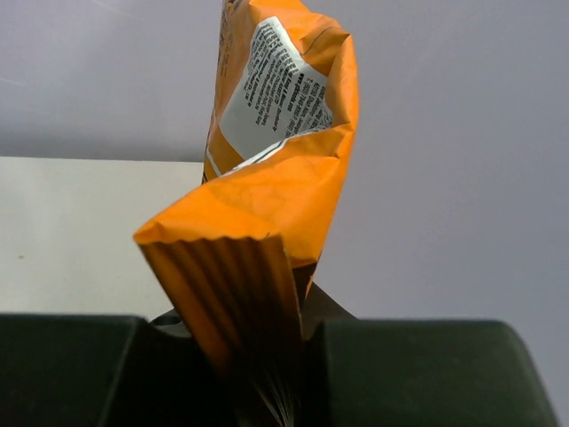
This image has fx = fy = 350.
Report the depth value at pixel (267, 191). In cm, please. Tell me briefly.
Answer:
6.9 centimetres.
Report the depth value at pixel (513, 280). In cm, please. Tell me briefly.
Answer:
49.1 centimetres.
Report the depth value at pixel (109, 99). In cm, please. Tell me briefly.
Answer:
75.7 centimetres.
Report the depth value at pixel (477, 132). In cm, please. Tell me briefly.
Answer:
50.8 centimetres.
Report the depth value at pixel (419, 125). In cm, please. Tell me briefly.
Answer:
57.2 centimetres.
Report the depth value at pixel (555, 94). In cm, please. Tell me briefly.
Answer:
43.8 centimetres.
